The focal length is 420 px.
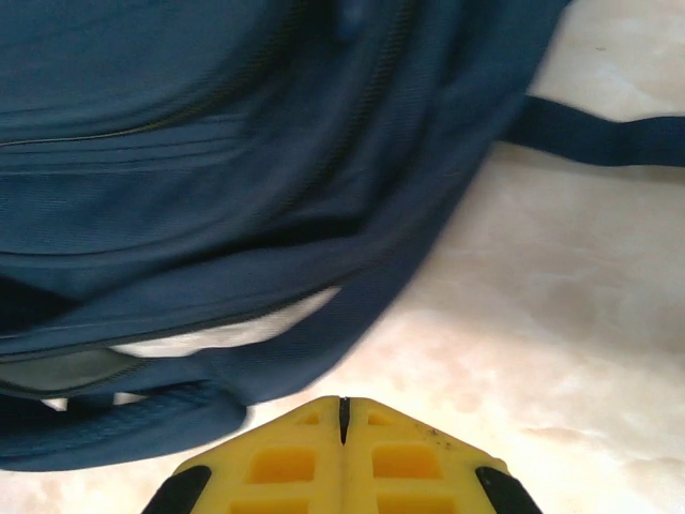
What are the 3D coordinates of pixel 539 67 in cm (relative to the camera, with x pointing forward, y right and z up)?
(18.8, 8.9, 8.7)

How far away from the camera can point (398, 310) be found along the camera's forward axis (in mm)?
197

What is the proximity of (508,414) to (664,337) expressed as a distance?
7.0 cm

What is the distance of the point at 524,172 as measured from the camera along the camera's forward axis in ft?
0.627

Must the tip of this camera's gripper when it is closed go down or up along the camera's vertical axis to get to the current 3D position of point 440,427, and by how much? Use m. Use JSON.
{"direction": "down", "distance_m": 0.038}

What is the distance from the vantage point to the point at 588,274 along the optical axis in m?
0.179

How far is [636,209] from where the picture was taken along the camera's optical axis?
0.178m

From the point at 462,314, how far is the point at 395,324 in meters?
0.031

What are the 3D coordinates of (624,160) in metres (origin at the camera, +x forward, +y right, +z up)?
(0.179, 0.121, 0.044)

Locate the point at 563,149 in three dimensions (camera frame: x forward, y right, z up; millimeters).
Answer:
(185, 98, 50)

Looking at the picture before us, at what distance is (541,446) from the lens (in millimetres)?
176

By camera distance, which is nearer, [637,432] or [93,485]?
[637,432]

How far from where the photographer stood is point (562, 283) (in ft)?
0.596

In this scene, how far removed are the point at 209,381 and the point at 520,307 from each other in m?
0.136

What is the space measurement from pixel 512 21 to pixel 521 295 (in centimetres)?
12.2

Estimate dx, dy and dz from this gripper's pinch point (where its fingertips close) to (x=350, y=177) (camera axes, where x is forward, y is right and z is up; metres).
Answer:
(0.074, 0.002, 0.069)

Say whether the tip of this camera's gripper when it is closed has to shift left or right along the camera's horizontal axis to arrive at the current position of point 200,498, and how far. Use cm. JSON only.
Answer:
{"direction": "left", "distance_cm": 2.0}

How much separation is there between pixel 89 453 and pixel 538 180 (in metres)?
0.222

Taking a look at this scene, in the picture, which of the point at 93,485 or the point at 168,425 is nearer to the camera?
the point at 168,425

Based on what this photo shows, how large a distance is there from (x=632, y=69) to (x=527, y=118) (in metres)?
0.050

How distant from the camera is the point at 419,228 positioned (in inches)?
7.00

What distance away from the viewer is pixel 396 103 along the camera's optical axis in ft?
0.559

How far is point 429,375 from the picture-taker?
0.190 metres

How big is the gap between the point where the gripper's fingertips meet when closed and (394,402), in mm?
106

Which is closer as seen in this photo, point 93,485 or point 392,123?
point 392,123
